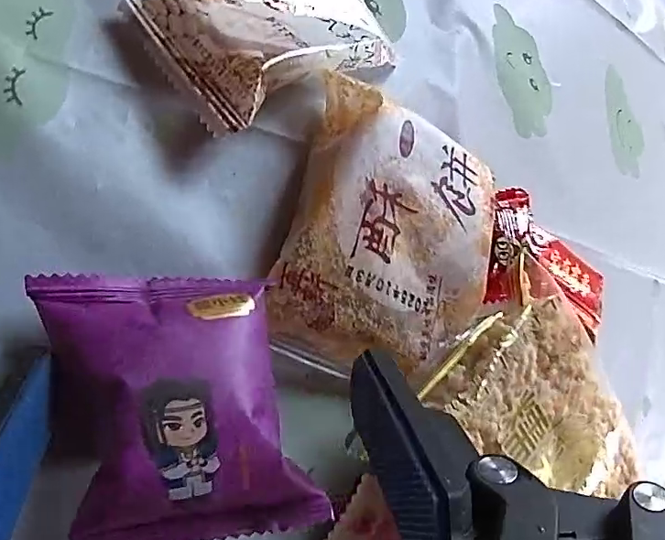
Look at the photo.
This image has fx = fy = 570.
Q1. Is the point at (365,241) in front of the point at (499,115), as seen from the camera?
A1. yes

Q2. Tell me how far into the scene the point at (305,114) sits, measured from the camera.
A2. around 16.8 centimeters

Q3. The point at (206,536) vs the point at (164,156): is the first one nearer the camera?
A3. yes

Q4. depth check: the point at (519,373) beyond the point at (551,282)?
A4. no

